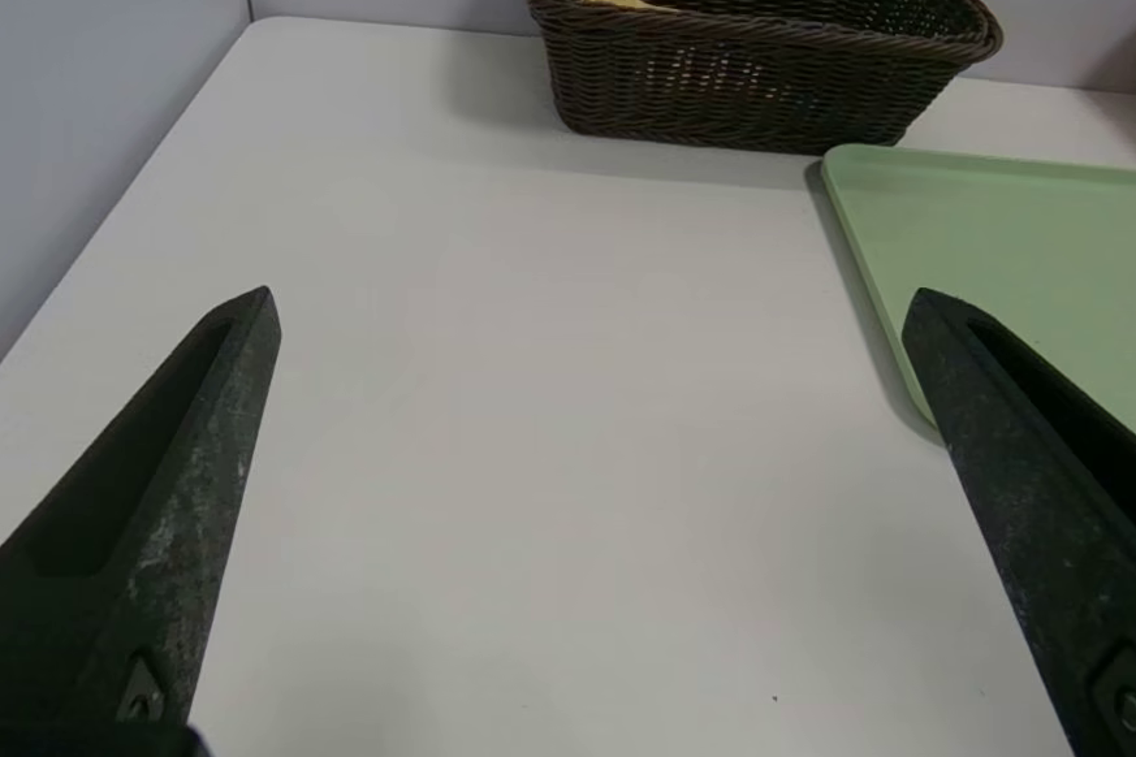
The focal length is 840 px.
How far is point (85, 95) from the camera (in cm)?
46.1
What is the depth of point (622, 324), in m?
0.430
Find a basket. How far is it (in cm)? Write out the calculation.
Location: (846, 61)
Edge pixels: (531, 10), (988, 57)
Size in pixels = sqrt((988 - 531)^2 + (57 - 10)^2) = 459 px
Actual size ≈ 26.7 cm
Distance = focal length * actual size / size in pixels = 840 * 26.7 / 459 = 48.9 cm
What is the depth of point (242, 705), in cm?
28.1
